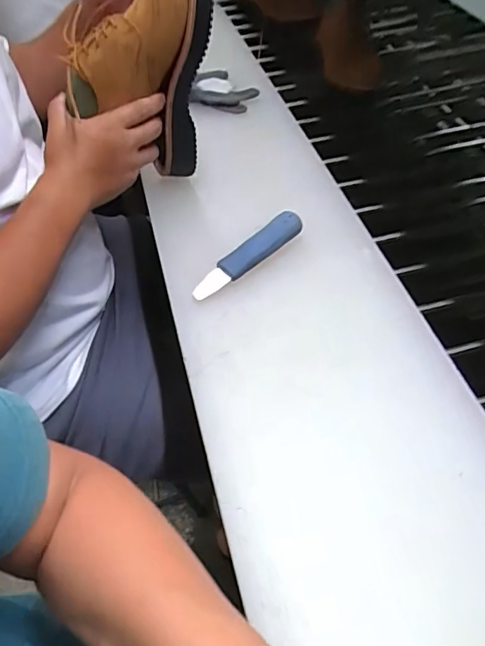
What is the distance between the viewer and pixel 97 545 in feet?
0.93

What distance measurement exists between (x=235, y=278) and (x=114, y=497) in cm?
28.4

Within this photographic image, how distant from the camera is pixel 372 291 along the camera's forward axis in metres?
0.55

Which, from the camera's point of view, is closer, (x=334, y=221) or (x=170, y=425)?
(x=334, y=221)

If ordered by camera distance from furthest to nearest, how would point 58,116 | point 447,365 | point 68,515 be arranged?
point 58,116, point 447,365, point 68,515

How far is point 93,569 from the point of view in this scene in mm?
274

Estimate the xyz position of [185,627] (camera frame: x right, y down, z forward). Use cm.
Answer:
(-2.7, 14.3, 23.7)

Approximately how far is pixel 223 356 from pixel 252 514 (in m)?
0.15

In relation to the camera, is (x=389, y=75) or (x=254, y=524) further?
(x=389, y=75)

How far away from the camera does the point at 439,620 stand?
1.203ft

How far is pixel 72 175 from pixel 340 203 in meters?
0.35

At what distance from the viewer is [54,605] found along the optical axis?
0.965 feet

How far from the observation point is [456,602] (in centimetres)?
37.2

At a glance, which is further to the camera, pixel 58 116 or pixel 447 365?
pixel 58 116

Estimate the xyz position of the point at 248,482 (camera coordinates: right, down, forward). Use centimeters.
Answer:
(0.5, 12.8, 40.6)

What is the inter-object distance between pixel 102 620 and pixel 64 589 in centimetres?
3.4

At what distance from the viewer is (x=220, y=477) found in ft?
1.34

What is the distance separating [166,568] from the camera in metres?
0.27

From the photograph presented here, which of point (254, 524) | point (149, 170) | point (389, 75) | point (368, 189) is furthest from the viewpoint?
point (389, 75)

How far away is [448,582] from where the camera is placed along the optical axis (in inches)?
14.96

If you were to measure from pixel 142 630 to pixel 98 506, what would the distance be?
3.35 inches

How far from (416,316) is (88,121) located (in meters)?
0.41

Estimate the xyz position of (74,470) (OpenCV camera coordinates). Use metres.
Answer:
(-0.110, 0.096, 0.329)
